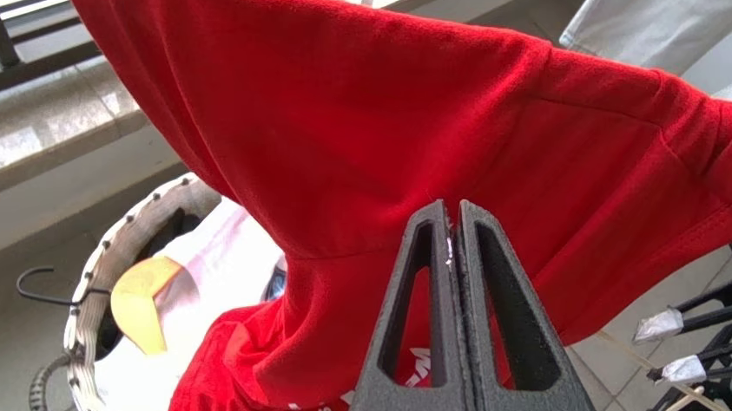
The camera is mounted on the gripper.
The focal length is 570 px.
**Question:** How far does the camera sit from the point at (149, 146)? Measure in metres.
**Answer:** 0.919m.

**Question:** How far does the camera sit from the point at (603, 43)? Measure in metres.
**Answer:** 0.904m.

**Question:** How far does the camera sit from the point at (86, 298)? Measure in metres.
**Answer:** 0.628m.

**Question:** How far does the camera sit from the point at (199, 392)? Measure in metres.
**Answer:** 0.576m.

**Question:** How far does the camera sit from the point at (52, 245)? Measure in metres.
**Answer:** 0.952m.

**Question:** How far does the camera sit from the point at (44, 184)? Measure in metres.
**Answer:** 0.810m.

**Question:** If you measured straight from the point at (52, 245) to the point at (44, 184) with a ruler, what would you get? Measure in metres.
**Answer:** 0.185m.

